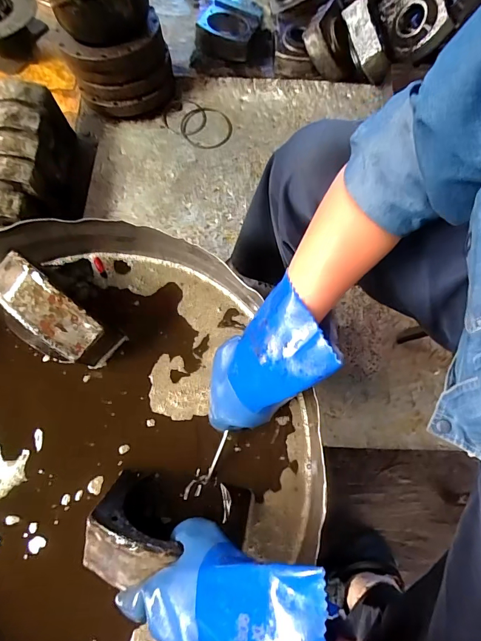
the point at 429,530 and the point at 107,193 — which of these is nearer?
the point at 429,530

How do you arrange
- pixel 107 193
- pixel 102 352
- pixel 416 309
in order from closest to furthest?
pixel 416 309 → pixel 102 352 → pixel 107 193

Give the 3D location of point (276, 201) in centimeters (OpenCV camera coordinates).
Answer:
(4.3, -13.7, 43.1)

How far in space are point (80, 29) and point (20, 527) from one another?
1.007 meters

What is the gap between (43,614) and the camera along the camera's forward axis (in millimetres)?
436

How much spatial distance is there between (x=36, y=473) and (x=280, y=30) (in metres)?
1.244

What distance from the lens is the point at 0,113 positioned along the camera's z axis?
0.872 metres

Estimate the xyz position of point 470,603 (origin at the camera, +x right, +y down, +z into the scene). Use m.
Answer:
(0.195, 0.238, 0.308)

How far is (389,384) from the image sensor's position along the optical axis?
798 millimetres

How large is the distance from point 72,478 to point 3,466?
0.088m

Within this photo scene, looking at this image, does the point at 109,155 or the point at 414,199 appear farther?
the point at 109,155

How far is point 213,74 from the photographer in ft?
3.406

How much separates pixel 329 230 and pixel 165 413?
0.321 m

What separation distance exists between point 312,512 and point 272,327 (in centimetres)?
26.1

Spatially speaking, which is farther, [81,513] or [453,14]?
[453,14]

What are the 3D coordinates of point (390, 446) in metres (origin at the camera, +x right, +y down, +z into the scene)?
(0.310, 0.259, 0.756)

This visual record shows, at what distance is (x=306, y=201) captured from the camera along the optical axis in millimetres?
405

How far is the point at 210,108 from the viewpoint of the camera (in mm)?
1030

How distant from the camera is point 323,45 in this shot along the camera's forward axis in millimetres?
994

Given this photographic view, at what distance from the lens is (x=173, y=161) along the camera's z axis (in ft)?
3.263

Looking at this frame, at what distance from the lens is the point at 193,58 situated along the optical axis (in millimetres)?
1091

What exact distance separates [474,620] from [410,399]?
1.724 ft

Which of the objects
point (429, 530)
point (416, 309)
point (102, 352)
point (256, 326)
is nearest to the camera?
point (256, 326)
